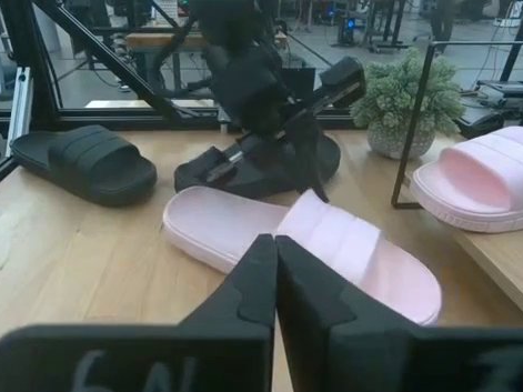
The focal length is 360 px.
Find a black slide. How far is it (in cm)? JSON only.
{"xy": [82, 159], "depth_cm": 42.1}
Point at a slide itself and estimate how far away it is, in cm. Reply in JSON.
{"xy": [510, 181], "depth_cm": 29.7}
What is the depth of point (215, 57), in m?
0.35
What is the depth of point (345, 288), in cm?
7.3
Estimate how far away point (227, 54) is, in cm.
33.9
